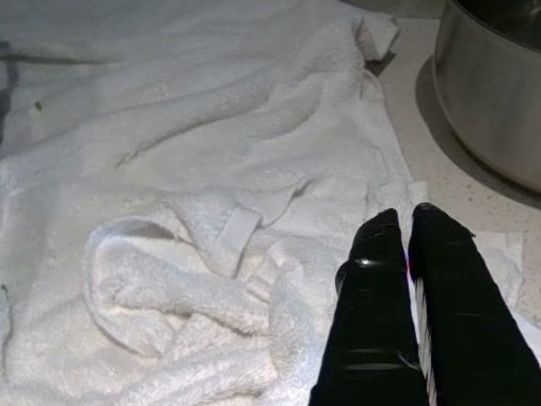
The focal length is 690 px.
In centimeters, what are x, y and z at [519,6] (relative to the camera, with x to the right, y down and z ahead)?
(19.0, -15.0, 52.0)

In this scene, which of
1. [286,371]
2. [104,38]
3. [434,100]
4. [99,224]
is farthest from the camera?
[104,38]

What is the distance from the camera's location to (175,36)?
585 mm

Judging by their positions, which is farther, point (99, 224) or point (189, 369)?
point (99, 224)

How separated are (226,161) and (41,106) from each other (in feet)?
0.499

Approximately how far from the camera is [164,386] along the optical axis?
0.326 metres

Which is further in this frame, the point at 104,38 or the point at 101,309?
the point at 104,38

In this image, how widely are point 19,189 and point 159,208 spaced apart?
0.095m

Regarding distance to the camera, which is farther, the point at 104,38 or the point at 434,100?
the point at 104,38

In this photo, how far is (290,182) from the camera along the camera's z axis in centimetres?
44.6

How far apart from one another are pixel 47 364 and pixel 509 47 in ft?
0.981

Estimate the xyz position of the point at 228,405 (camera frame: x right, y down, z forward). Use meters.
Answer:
(-0.019, 0.095, 0.325)

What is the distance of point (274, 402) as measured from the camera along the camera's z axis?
30.0 cm

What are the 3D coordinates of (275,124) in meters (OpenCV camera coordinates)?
(0.005, -0.055, 0.495)

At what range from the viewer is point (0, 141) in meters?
0.498

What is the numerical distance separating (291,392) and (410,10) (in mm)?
417

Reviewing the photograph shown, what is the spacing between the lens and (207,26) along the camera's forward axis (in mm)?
591

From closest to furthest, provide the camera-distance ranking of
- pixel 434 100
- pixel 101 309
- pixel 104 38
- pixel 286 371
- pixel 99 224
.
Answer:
pixel 286 371 → pixel 101 309 → pixel 99 224 → pixel 434 100 → pixel 104 38

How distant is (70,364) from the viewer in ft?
1.173

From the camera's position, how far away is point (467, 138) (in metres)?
0.446

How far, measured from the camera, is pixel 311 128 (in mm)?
489

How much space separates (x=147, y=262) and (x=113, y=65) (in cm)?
23.1

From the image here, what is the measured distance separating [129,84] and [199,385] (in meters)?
0.285
